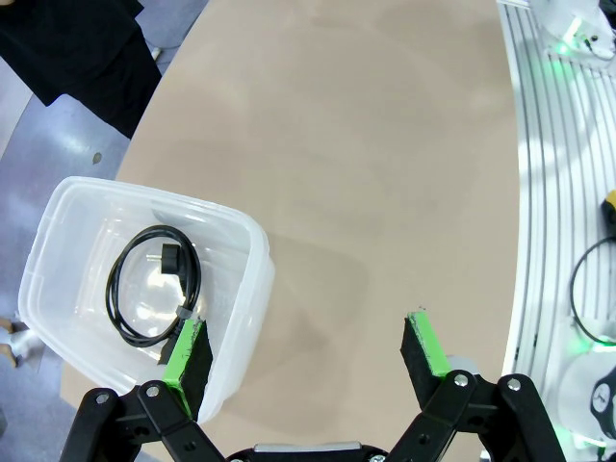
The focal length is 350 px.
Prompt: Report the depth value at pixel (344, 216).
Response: 16.4 inches

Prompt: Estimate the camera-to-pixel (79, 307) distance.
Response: 17.3 inches

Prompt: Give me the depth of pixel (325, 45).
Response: 20.1 inches

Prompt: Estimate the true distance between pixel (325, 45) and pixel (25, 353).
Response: 89.3 inches

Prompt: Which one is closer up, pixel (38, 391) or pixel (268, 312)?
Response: pixel (268, 312)

